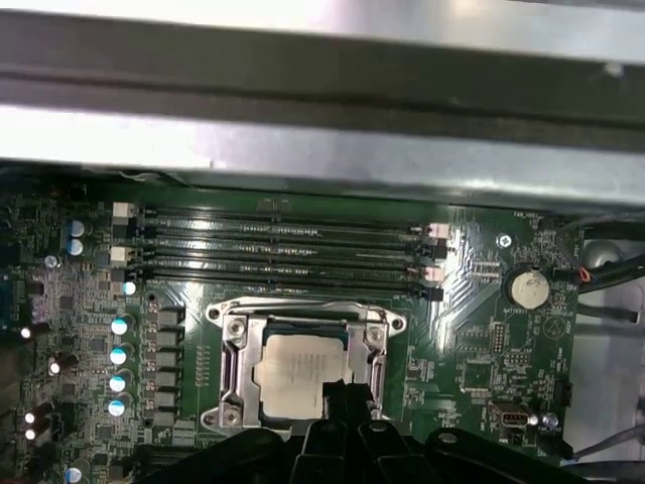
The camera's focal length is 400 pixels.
Input: What depth would a depth sensor at the camera report for the point at (x=293, y=387)?
Output: ~20 centimetres.
Input: Under 41 centimetres from the camera, the cpu at (x=295, y=375)? Reply YES or NO.
Output: YES.
Input: What's the range from the camera to the point at (x=392, y=439)?
Output: ~11 centimetres.
